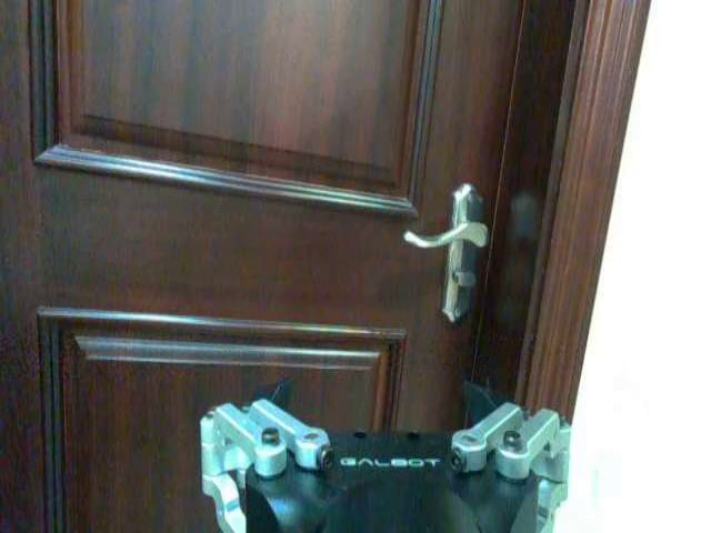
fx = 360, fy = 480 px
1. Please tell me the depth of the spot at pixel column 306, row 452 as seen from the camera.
14.3 centimeters
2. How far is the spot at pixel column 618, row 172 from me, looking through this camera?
42.3 centimeters
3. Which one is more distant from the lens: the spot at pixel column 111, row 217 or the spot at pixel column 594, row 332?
the spot at pixel column 594, row 332
